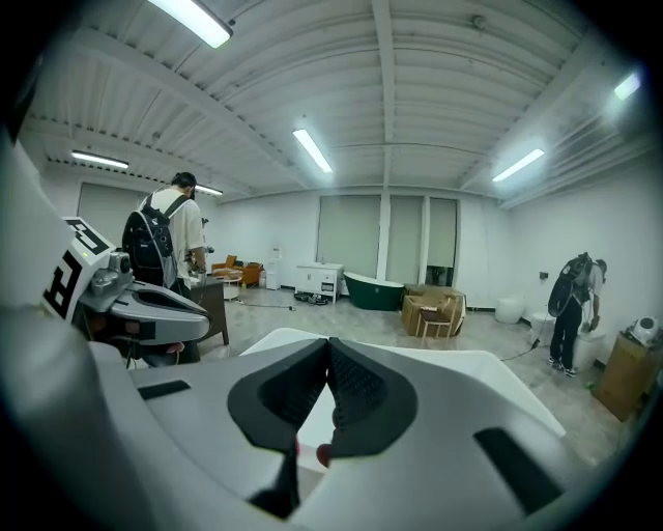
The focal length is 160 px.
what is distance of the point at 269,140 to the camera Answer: 2.12 metres.
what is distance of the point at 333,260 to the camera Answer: 4.02 metres.
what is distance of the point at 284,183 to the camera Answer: 3.98 metres.
